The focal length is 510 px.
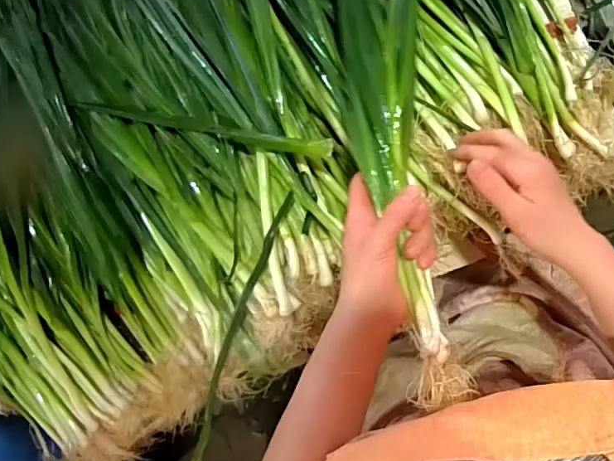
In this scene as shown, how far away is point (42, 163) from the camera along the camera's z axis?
59.6 centimetres

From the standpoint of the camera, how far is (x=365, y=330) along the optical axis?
0.385 metres

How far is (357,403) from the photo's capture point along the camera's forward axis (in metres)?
0.401

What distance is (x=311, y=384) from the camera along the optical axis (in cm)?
40.3

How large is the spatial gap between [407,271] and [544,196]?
0.408ft

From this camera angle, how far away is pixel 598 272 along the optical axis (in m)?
0.357

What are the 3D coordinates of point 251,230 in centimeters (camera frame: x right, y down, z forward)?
(-5.8, 0.0, 53.1)

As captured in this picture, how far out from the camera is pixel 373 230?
38.0cm

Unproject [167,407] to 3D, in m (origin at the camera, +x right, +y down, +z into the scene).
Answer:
(-0.199, 0.240, 0.657)

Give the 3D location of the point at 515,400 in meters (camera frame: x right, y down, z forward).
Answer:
(0.134, 0.116, 0.308)

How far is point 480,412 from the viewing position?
308 mm

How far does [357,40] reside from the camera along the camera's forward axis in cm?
39.8

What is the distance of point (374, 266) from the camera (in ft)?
1.230
